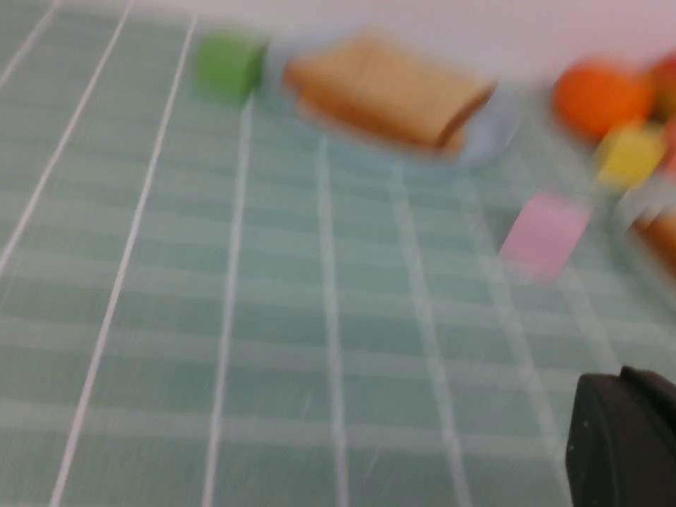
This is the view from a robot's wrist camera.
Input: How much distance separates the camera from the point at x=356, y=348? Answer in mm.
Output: 294mm
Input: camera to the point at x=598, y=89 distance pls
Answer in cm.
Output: 49.2cm
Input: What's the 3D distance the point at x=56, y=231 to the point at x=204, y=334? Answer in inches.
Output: 3.7in
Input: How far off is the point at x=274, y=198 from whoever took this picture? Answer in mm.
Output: 372mm
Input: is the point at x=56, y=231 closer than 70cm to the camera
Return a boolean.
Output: true
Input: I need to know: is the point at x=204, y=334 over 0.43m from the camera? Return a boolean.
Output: false
